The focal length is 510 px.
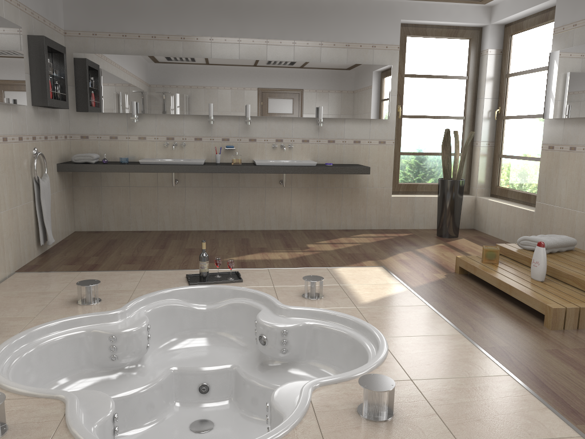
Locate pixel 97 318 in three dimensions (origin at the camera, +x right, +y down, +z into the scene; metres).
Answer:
(-1.18, 0.60, 3.08)

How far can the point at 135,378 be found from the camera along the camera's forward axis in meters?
3.13

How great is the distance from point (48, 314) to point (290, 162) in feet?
9.84

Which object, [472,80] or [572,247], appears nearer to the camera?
[572,247]

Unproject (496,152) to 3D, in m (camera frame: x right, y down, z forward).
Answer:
(2.43, -0.79, 6.04)

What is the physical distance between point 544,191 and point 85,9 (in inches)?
196

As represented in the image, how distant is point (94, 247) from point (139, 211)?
2.93 feet

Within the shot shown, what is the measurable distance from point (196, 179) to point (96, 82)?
57.0 inches

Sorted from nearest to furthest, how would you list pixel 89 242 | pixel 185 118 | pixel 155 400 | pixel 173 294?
pixel 155 400, pixel 173 294, pixel 89 242, pixel 185 118

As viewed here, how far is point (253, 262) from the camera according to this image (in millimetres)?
4459

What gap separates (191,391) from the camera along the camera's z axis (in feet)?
10.8

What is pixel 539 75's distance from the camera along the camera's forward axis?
5.27 m

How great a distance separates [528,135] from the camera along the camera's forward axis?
545 cm

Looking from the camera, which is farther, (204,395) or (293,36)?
(293,36)

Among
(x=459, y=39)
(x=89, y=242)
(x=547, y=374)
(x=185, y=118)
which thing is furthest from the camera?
(x=459, y=39)

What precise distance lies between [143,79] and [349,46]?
2.30 metres

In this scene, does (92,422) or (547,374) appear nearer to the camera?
(92,422)

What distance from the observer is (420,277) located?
407 cm

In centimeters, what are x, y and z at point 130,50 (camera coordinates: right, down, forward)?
(-173, -180, 540)

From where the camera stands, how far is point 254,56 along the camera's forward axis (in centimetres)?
558

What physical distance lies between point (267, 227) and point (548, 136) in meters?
3.07

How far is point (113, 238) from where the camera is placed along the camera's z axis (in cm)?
533

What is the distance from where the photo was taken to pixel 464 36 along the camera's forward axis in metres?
6.02
